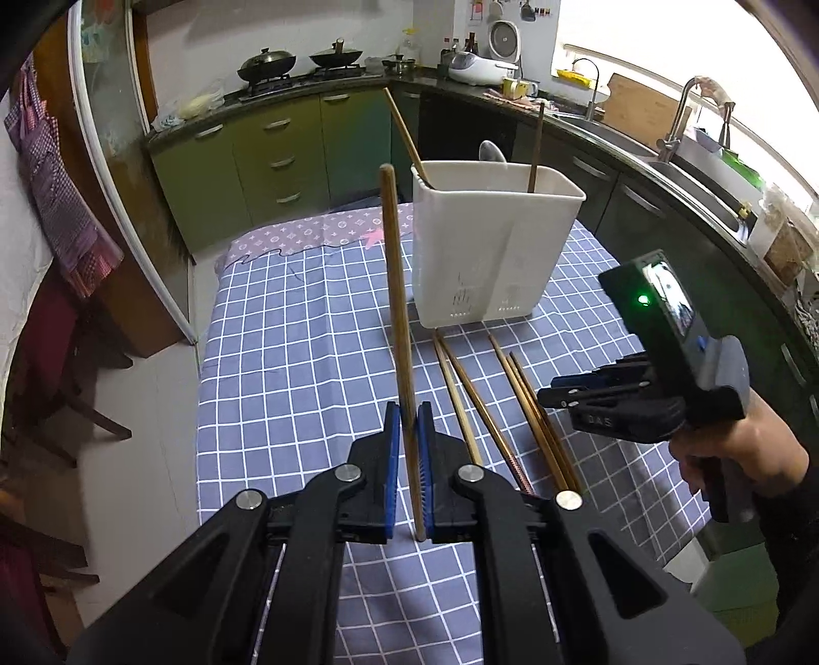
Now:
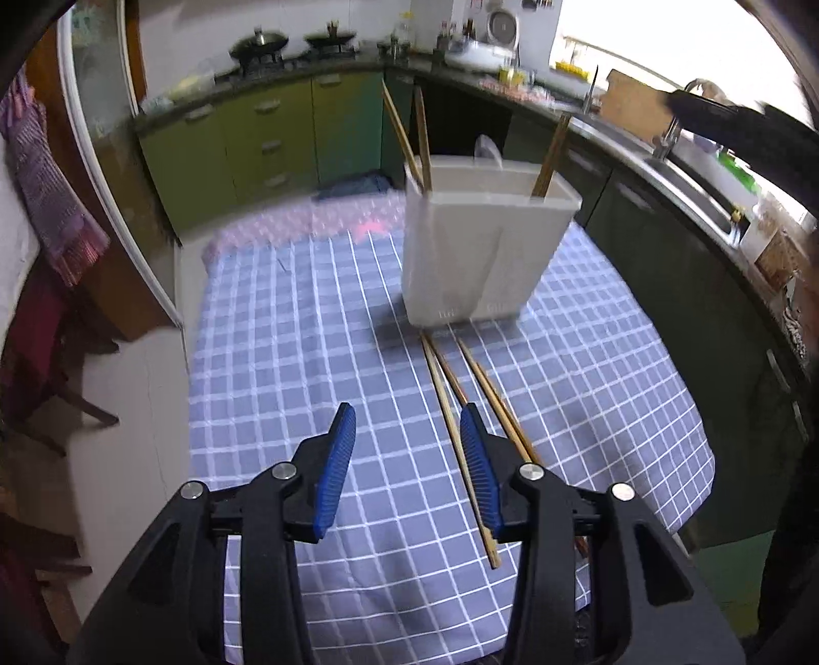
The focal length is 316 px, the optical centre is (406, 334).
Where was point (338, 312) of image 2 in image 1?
[350, 317]
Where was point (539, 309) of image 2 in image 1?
[550, 308]
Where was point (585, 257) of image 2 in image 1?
[594, 256]
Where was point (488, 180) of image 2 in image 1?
[494, 181]
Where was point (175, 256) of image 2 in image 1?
[189, 273]
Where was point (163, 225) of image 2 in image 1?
[175, 241]
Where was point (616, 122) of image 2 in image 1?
[620, 128]
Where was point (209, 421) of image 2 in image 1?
[218, 423]
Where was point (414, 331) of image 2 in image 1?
[426, 334]
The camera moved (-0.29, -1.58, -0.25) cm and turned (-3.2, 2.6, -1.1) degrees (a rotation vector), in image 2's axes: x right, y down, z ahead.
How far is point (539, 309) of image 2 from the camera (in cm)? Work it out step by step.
Same point in image 1: (550, 308)
Lens distortion: too large to triangulate
Depth by eye ≈ 35.8 cm
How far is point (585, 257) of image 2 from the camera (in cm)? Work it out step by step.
Same point in image 1: (594, 256)
Lens distortion: too large to triangulate
Depth by eye ≈ 43.1 cm
